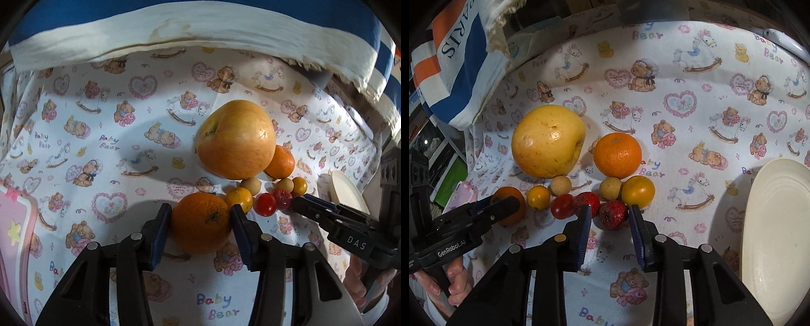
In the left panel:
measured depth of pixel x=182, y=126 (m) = 0.20
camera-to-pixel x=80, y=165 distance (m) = 0.14
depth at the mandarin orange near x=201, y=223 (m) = 0.10
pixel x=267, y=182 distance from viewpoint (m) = 0.20
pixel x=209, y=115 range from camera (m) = 0.20
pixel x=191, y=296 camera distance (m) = 0.09
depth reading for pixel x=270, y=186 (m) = 0.20
